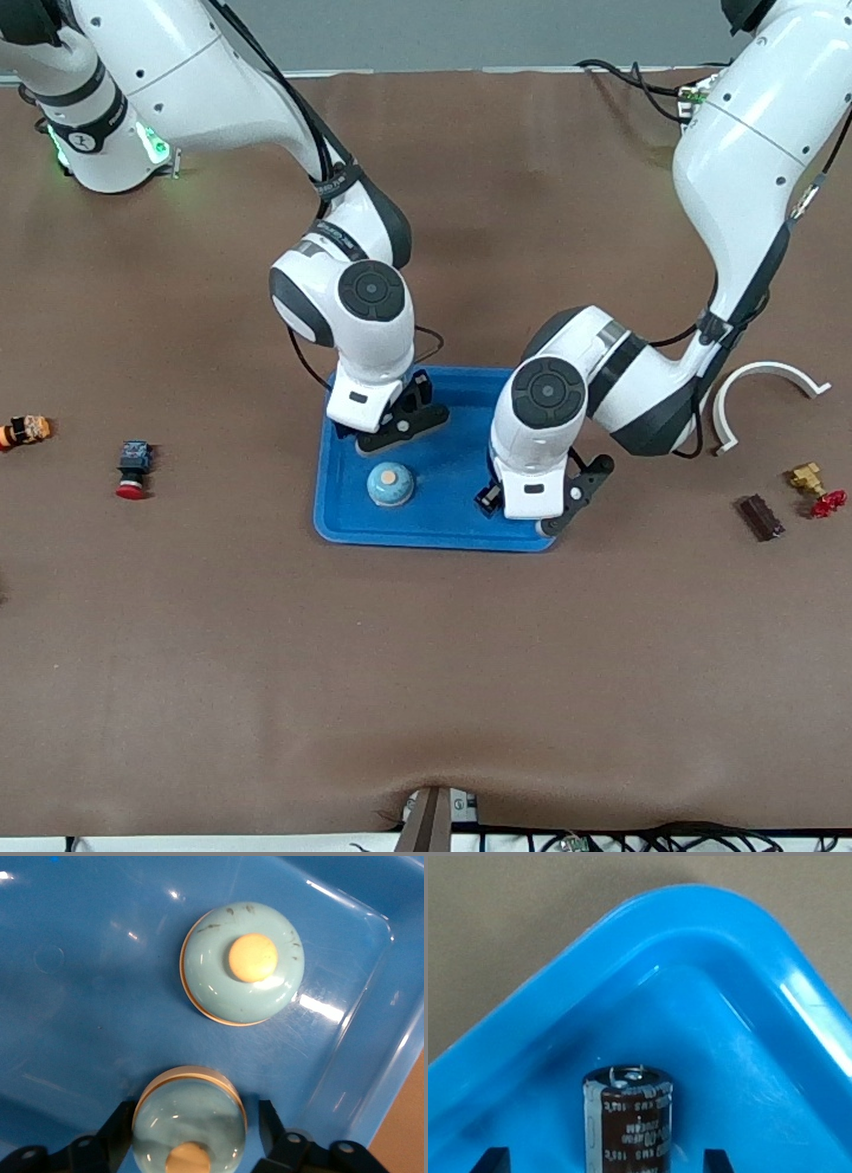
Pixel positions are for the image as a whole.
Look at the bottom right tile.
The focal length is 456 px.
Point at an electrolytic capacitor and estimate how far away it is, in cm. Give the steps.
Location: (631, 1144)
Opposite edges: (587, 1145), (671, 1145)
Apparent span = 671 - 587 = 84 px
Physical span ~ 2.7 cm
Distance = focal length * physical span / apparent span = 456 * 2.7 / 84 = 14.7 cm
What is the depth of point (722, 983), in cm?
15.4
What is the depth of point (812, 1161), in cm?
17.1
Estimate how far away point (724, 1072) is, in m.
0.166
